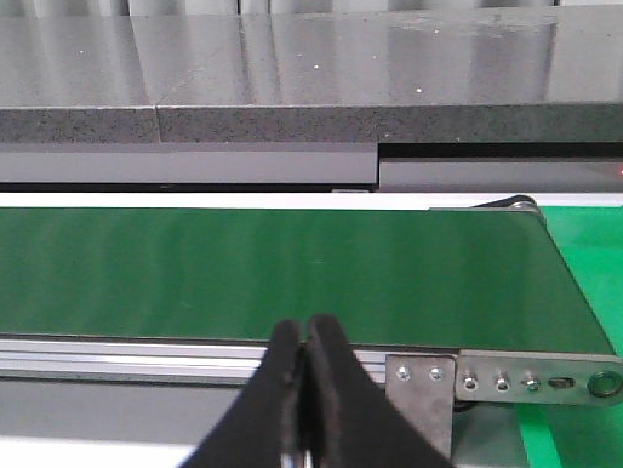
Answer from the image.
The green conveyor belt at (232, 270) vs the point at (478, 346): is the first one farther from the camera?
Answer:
yes
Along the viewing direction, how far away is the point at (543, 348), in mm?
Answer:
approx. 291 mm
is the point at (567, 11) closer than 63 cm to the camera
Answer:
no
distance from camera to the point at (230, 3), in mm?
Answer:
approx. 1142 mm
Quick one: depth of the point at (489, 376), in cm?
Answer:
approx. 28.8 cm
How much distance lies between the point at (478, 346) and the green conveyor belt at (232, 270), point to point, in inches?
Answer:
approx. 6.1 in
